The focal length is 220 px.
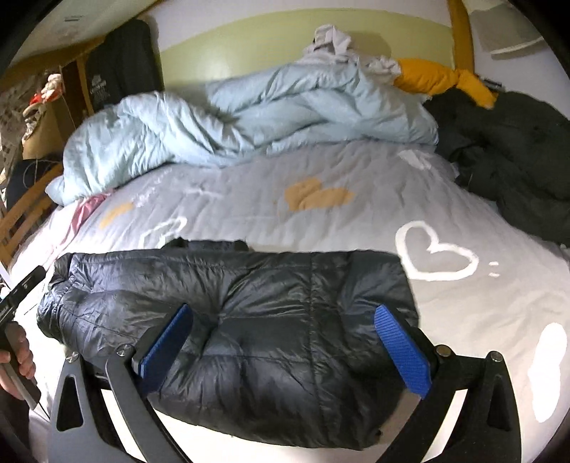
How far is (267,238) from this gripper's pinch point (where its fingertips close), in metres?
0.212

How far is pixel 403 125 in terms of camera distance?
19.20 inches

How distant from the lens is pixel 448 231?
26.8 centimetres

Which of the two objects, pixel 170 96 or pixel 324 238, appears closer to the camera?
pixel 324 238

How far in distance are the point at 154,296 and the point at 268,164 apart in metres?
0.434

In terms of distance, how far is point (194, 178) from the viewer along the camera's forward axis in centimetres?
57.2

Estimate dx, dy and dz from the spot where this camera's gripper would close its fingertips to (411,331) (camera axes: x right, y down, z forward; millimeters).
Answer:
(55, 3, -51)

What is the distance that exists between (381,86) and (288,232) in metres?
0.509

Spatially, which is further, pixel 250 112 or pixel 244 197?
pixel 250 112

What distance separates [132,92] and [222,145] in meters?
0.773

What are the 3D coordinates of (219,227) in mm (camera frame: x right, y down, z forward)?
(-116, -23, 383)

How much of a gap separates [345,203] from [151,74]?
107.6 cm

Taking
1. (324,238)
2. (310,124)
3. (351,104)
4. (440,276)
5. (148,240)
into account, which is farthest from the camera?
(310,124)

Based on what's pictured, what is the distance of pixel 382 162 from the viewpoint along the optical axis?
466mm

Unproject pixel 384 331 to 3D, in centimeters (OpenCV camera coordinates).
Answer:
(5.2, 4.7, 9.7)

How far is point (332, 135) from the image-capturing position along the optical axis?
57.4 centimetres

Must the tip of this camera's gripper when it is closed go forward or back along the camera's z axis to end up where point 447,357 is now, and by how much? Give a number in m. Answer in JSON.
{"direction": "back", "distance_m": 0.073}

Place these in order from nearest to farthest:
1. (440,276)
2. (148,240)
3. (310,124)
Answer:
(440,276), (148,240), (310,124)

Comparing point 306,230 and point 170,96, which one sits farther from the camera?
point 170,96

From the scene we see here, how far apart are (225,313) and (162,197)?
49.3 centimetres

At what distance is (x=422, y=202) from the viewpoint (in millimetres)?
333

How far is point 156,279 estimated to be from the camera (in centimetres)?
19.1

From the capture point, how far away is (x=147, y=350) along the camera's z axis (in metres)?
0.065

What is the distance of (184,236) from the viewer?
1.268 ft

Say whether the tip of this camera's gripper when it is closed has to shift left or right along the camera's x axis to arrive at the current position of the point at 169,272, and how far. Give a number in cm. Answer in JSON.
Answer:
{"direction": "left", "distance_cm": 11.4}

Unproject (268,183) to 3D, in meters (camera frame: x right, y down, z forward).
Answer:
(-0.033, -0.122, 0.462)

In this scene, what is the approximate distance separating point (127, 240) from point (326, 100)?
2.030ft
